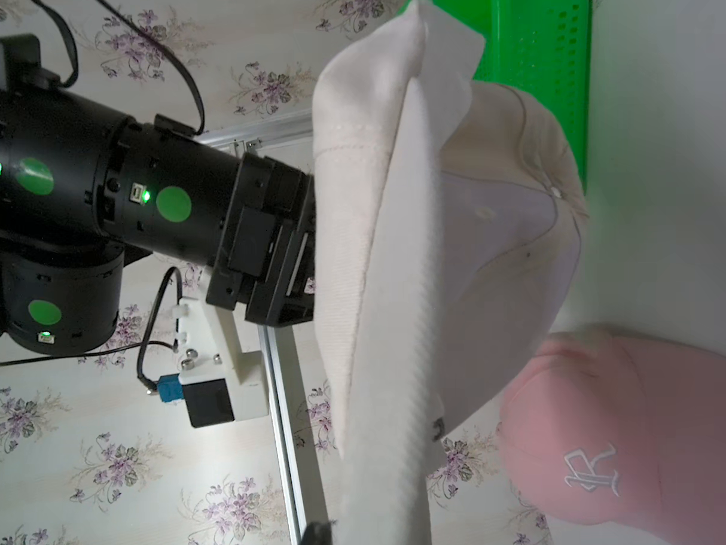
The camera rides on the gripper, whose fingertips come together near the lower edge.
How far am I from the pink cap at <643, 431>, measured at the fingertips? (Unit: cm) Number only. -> 31.1
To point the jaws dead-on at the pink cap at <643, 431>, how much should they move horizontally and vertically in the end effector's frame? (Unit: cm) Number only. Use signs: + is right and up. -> [22.7, -12.6]
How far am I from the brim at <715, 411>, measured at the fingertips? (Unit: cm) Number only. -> 29.5
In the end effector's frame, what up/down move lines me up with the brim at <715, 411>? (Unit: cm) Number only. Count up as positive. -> -8.6
